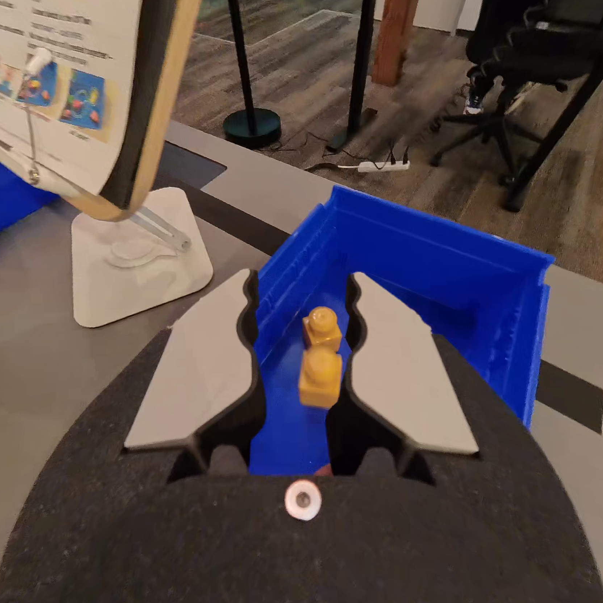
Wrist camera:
The spot at pixel [446, 164] is farther from the camera than the spot at pixel [524, 201] by 9.4 inches.
As for the spot at pixel [359, 180] and the spot at pixel [78, 384], the farther away is the spot at pixel [359, 180].
Of the pair the spot at pixel [288, 203] and the spot at pixel [198, 538], the one farther out is the spot at pixel [288, 203].
In camera coordinates, the spot at pixel [537, 306] has a depth of 9.0 inches.
The straight-line distance between the spot at pixel [446, 164] and the spot at pixel [524, 201] is 18.4 inches.
The distance separating the spot at pixel [537, 306] and the spot at pixel [198, 538] is roughly 10.8 inches.
